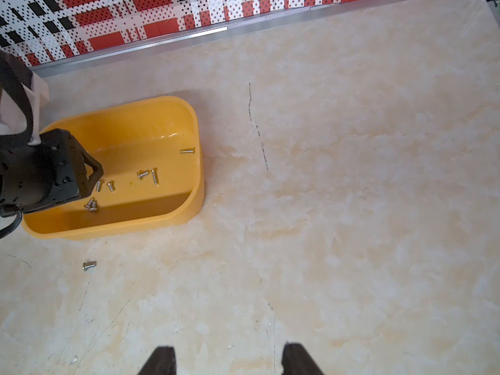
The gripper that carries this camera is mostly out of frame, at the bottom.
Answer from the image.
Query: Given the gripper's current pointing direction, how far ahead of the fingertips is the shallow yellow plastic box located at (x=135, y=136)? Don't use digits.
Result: Thirty-six centimetres
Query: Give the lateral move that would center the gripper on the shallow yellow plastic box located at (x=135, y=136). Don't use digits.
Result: Left: fourteen centimetres
